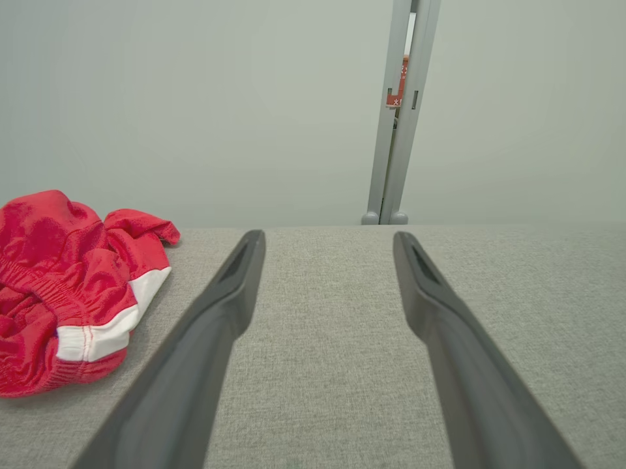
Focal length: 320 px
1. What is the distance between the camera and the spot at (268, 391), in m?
0.204 meters.
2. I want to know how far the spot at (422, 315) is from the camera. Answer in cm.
8.1 centimeters.
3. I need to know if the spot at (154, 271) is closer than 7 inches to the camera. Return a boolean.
False
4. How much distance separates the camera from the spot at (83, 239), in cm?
25.3 centimeters.
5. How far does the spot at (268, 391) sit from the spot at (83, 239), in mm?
189 millimeters.
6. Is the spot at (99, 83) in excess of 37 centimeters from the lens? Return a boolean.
True
